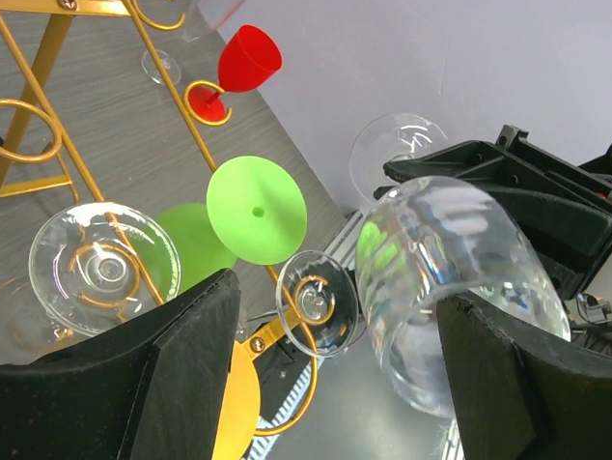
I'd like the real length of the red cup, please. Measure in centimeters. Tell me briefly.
I'd guess 11.3 cm.
